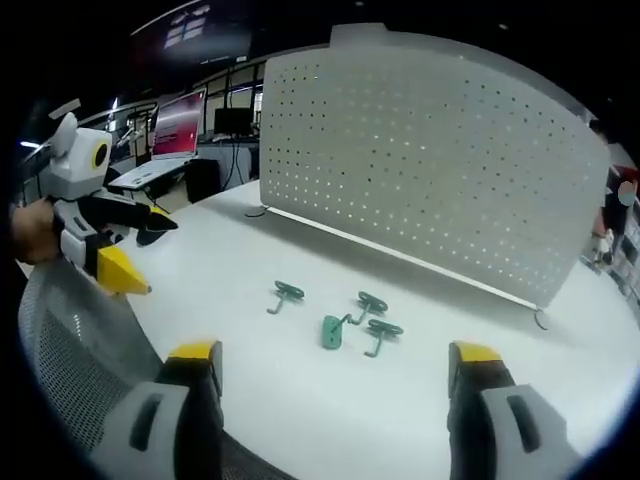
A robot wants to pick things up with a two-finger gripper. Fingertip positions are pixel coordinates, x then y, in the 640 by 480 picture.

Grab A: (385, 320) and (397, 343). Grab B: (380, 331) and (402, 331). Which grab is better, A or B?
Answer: A

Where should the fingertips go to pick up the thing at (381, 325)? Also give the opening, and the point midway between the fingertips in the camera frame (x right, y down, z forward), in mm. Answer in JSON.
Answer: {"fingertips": [[379, 315], [394, 351]], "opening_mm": 58, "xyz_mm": [66, 107, 239]}

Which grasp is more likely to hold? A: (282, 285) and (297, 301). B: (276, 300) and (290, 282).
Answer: B

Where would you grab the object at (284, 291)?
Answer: [[284, 302], [295, 284]]

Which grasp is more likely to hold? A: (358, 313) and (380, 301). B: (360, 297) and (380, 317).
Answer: A

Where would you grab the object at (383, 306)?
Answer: [[348, 298], [394, 312]]

